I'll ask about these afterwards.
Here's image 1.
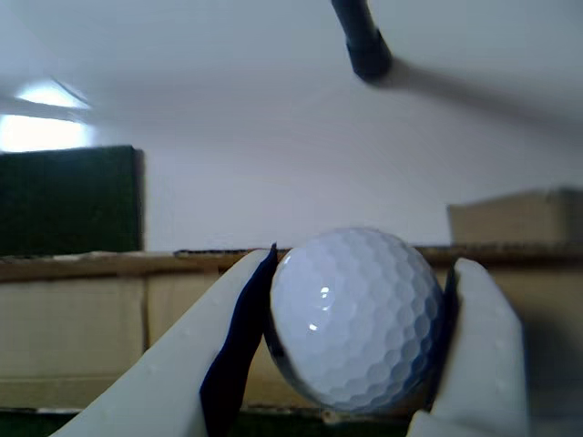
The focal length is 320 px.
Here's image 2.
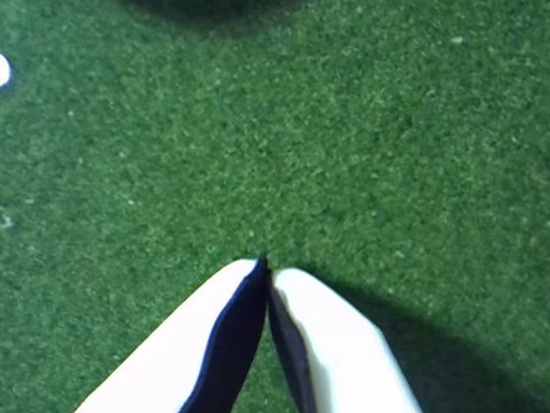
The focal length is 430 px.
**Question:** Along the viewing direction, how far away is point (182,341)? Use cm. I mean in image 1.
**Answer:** 7

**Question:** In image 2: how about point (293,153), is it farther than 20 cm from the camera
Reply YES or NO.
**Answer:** NO

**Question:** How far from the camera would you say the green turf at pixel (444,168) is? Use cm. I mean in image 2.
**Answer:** 12

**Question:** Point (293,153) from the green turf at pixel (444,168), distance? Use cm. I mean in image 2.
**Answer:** 4

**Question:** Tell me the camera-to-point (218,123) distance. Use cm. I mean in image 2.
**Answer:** 12

